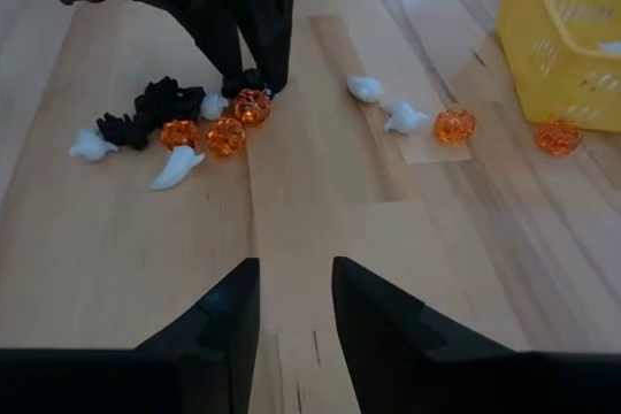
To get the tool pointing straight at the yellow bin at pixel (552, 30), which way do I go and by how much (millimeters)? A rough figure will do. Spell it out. Right: one hundred fifty-six millimetres, up: seventy-seven millimetres.
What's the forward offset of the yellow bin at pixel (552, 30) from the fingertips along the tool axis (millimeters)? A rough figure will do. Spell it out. One hundred thirty-seven millimetres.
